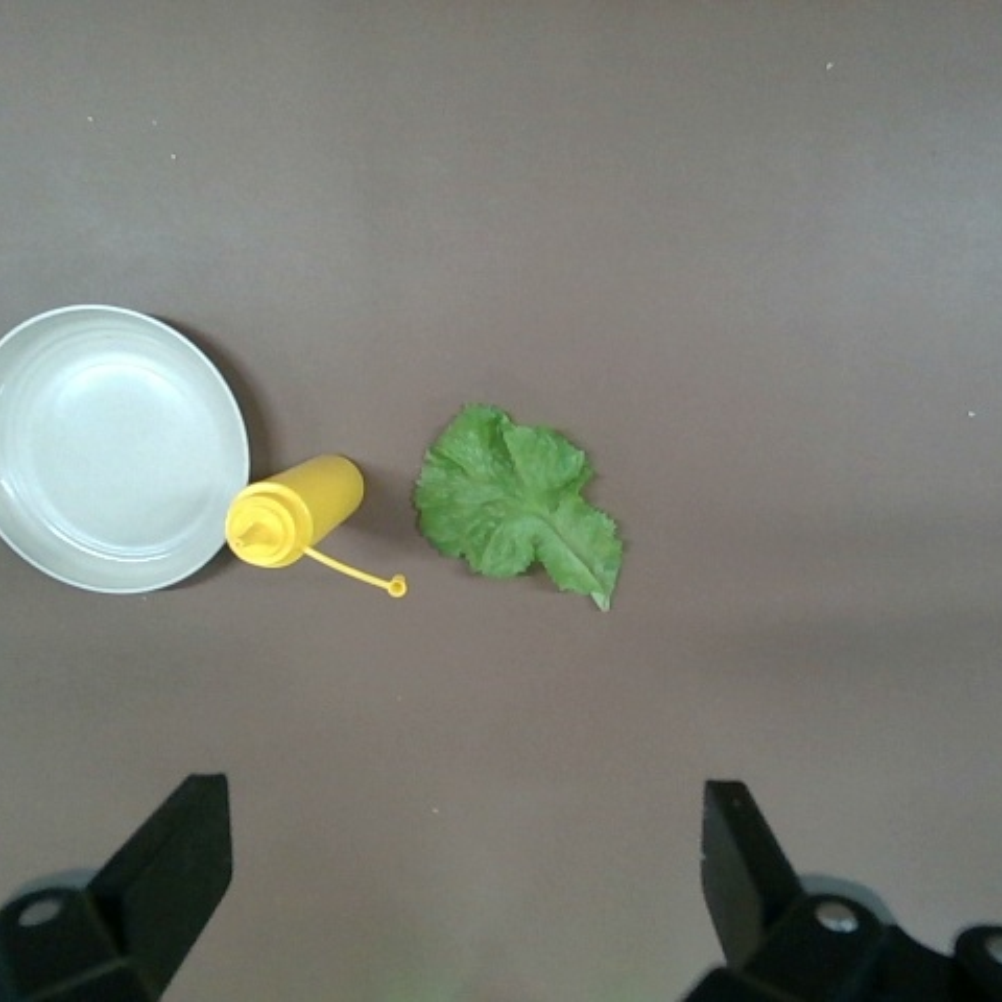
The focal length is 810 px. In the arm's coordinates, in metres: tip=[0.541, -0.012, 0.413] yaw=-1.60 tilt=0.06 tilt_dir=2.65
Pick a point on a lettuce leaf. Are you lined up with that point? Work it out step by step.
Lettuce leaf: at (502, 506)
Going straight down, the gripper lands at: (521, 493)
Error right in the picture ≈ -0.013 m
Error up in the picture ≈ -0.008 m
Picture right, in the arm's axes = (cos(yaw), sin(yaw)) = (cos(-1.60), sin(-1.60)) = (-0.029, -1.000)
Picture up, in the arm's axes = (-sin(yaw), cos(yaw)) = (1.000, -0.029)
Move = error right × picture right + error up × picture up = -0.013 × (-0.029, -1.000) + (-0.008) × (1.000, -0.029) = (-0.008, 0.013) m
Target = tip + move = (0.541, -0.012) + (-0.008, 0.013) = (0.533, 0.001) m
Distance to move = √((-0.008)² + 0.013²) = 0.015 m
Lined up (within 0.02 m)? 0.015 < 0.02, so yes
